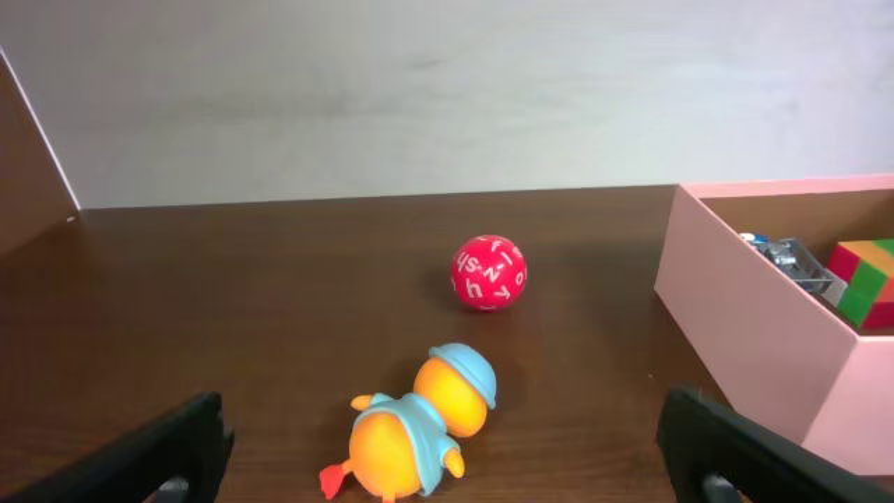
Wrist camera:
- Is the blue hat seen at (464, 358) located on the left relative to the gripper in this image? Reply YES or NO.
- NO
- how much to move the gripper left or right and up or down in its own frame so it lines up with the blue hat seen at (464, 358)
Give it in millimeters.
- right: 11 mm, down: 114 mm
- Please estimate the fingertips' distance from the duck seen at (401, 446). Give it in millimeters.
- approximately 160 mm
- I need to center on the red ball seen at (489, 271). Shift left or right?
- right
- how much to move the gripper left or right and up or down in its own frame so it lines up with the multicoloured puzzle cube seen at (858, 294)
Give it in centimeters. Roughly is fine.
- right: 32 cm, down: 11 cm
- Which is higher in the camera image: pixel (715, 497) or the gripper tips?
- the gripper tips
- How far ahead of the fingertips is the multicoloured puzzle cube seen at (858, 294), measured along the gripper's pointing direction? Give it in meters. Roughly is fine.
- approximately 0.23 m
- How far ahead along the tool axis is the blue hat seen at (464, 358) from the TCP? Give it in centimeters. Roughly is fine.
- approximately 16 cm
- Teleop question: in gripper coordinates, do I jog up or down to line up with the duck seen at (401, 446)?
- down
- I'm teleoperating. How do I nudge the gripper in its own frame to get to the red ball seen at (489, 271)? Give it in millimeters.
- right: 34 mm, down: 104 mm, forward: 254 mm
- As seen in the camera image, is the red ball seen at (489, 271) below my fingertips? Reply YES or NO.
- NO
